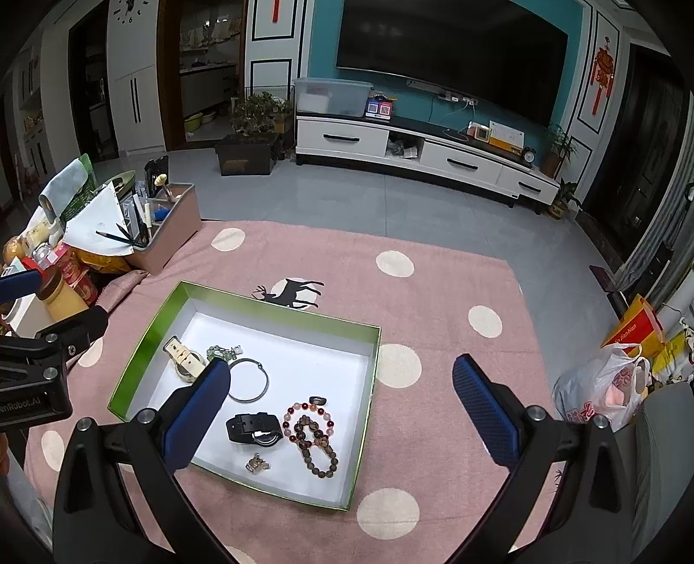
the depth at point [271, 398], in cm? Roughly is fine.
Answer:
It's roughly 30 centimetres from the lens.
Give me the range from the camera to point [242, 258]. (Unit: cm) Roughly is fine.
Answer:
46 centimetres.
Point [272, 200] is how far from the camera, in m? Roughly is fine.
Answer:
I'd estimate 1.42 metres.
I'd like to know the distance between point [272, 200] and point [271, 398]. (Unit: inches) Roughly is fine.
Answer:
Approximately 52 inches.
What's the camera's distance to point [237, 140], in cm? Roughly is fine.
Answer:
Point [237, 140] sits about 151 centimetres away.
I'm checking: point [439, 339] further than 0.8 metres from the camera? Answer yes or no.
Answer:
No.
